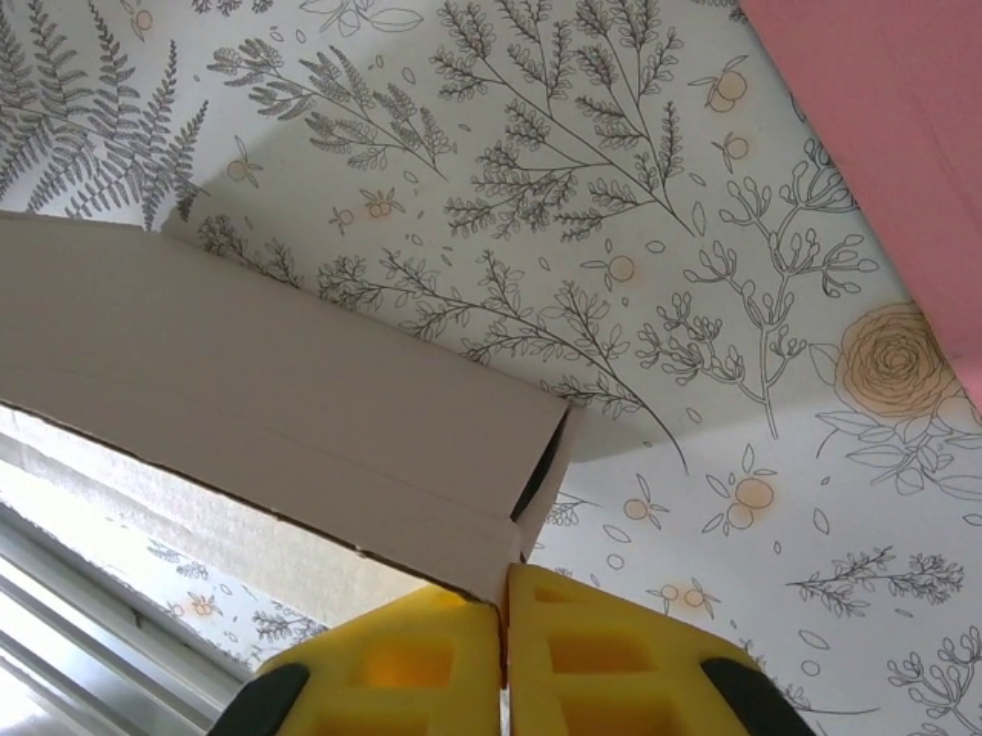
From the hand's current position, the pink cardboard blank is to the right.
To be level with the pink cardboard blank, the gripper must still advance 0.127 meters.
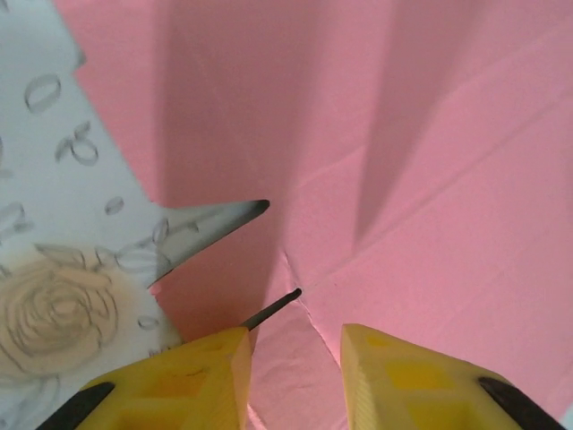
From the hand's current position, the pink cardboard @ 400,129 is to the right.
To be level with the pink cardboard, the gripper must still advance 0.050 meters.
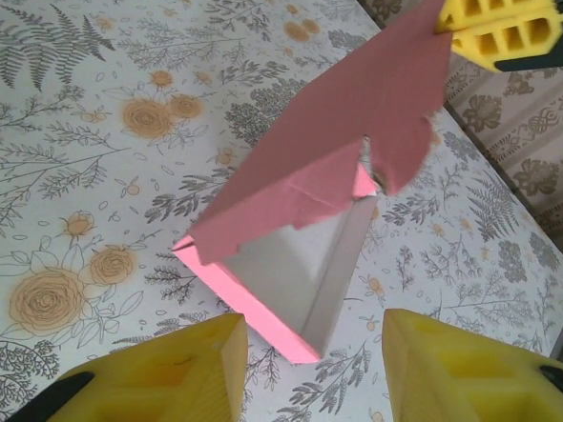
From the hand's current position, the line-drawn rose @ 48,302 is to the left.
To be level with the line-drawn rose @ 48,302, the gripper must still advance 0.111 meters.
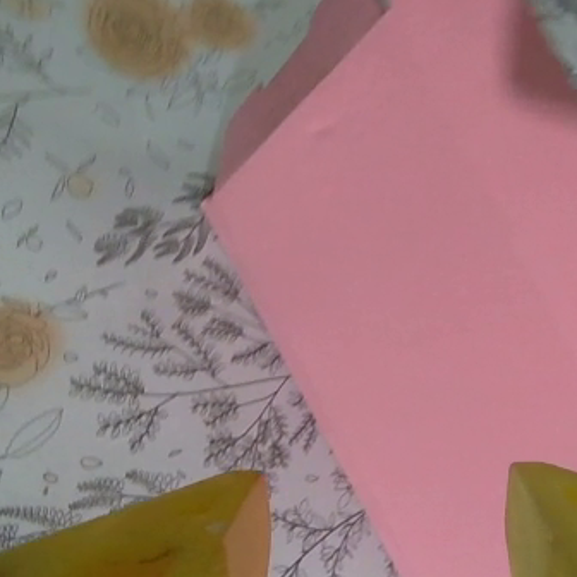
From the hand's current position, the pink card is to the right.
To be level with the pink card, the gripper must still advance 0.086 meters.
